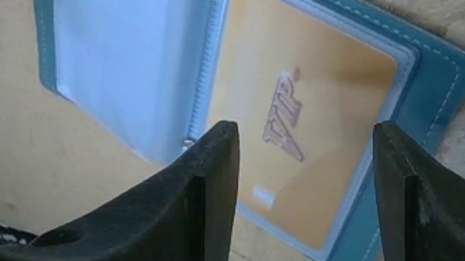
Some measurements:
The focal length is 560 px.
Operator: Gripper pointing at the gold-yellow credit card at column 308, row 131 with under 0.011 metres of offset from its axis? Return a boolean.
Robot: False
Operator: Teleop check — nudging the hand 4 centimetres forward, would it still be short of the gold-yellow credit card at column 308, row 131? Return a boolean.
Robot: False
